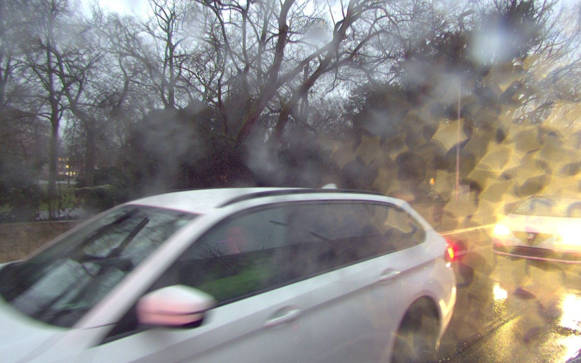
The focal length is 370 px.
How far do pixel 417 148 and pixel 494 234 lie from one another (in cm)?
751

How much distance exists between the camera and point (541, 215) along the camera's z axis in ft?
25.7

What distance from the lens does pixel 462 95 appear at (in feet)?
67.1

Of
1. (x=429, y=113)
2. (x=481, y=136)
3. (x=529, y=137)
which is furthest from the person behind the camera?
(x=529, y=137)

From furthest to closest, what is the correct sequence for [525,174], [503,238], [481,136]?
[525,174] > [481,136] > [503,238]

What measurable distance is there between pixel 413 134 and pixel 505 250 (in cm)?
908

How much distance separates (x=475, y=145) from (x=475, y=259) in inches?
219

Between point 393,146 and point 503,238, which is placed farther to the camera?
point 393,146

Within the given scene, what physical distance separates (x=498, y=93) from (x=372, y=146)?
8.85 m

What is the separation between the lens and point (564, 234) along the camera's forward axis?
23.5 feet

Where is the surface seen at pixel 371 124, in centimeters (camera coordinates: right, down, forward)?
(341, -235, 1582)

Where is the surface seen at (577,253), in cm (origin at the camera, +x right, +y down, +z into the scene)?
(530, 128, 706)

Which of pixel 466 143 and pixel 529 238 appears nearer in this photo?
pixel 529 238

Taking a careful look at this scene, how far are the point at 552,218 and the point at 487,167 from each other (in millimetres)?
12565

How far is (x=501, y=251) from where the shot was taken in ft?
25.7

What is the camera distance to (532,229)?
7487 mm

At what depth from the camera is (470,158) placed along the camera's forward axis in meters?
19.5

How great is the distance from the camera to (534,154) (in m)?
26.0

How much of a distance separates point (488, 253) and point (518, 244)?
556mm

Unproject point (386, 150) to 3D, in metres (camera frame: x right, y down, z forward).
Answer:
(3.72, -1.17, 14.58)

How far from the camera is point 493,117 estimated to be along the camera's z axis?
1958cm

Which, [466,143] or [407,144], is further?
[466,143]

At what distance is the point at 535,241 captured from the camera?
24.2 feet
